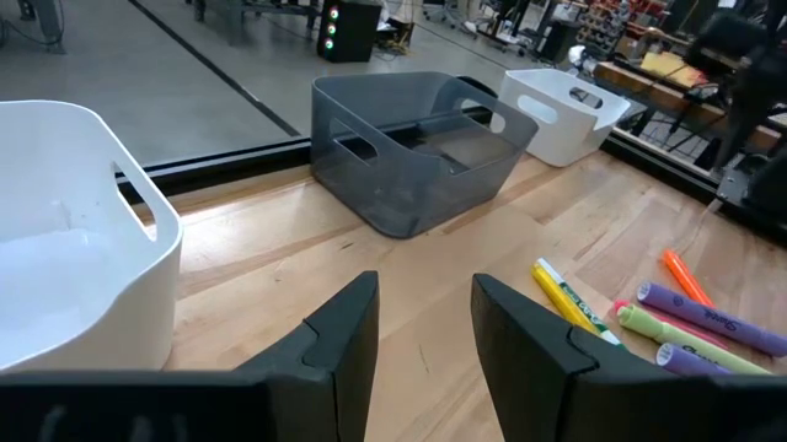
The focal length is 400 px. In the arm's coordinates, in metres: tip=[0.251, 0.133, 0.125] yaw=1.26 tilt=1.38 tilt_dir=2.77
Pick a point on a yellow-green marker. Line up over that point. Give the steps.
Yellow-green marker: at (585, 308)
Spot straight below the gripper: below the image
Gap right in the image: about 0.169 m
Gap up in the image: about 0.140 m
Image right, in the arm's axes = (cos(yaw), sin(yaw)) = (cos(1.26), sin(1.26)) = (0.306, 0.952)
Image up, in the arm's axes = (-sin(yaw), cos(yaw)) = (-0.952, 0.306)
Move = gap right * image right + gap up * image up = 0.169 * (0.306, 0.952) + 0.140 * (-0.952, 0.306) = (-0.082, 0.204) m
Target = tip + move = (0.251, 0.133) + (-0.082, 0.204) = (0.169, 0.337) m
Length of the move = sqrt((-0.082)^2 + 0.204^2) = 0.220 m
Lined up already (within 0.02 m)? 0.220 >= 0.02, so no
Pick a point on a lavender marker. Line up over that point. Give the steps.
Lavender marker: at (657, 296)
Spot straight below the gripper: below the image
Gap right in the image: about 0.247 m
Gap up in the image: about 0.170 m
Image right, in the arm's axes = (cos(yaw), sin(yaw)) = (cos(1.26), sin(1.26)) = (0.306, 0.952)
Image up, in the arm's axes = (-sin(yaw), cos(yaw)) = (-0.952, 0.306)
Move = gap right * image right + gap up * image up = 0.247 * (0.306, 0.952) + 0.170 * (-0.952, 0.306) = (-0.086, 0.287) m
Target = tip + move = (0.251, 0.133) + (-0.086, 0.287) = (0.165, 0.420) m
Length of the move = sqrt((-0.086)^2 + 0.287^2) = 0.300 m
Lined up already (within 0.02 m)? 0.300 >= 0.02, so no
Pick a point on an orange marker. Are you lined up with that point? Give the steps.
Orange marker: at (673, 262)
Spot straight below the gripper: below the image
Gap right in the image: about 0.305 m
Gap up in the image: about 0.234 m
Image right, in the arm's axes = (cos(yaw), sin(yaw)) = (cos(1.26), sin(1.26)) = (0.306, 0.952)
Image up, in the arm's axes = (-sin(yaw), cos(yaw)) = (-0.952, 0.306)
Move = gap right * image right + gap up * image up = 0.305 * (0.306, 0.952) + 0.234 * (-0.952, 0.306) = (-0.129, 0.362) m
Target = tip + move = (0.251, 0.133) + (-0.129, 0.362) = (0.122, 0.495) m
Length of the move = sqrt((-0.129)^2 + 0.362^2) = 0.384 m
Lined up (within 0.02 m)? 0.384 >= 0.02, so no
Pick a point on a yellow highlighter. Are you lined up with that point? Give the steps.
Yellow highlighter: at (558, 300)
Spot straight below the gripper: below the image
Gap right in the image: about 0.151 m
Gap up in the image: about 0.148 m
Image right, in the arm's axes = (cos(yaw), sin(yaw)) = (cos(1.26), sin(1.26)) = (0.306, 0.952)
Image up, in the arm's axes = (-sin(yaw), cos(yaw)) = (-0.952, 0.306)
Move = gap right * image right + gap up * image up = 0.151 * (0.306, 0.952) + 0.148 * (-0.952, 0.306) = (-0.095, 0.189) m
Target = tip + move = (0.251, 0.133) + (-0.095, 0.189) = (0.156, 0.322) m
Length of the move = sqrt((-0.095)^2 + 0.189^2) = 0.212 m
Lined up (within 0.02 m)? 0.212 >= 0.02, so no
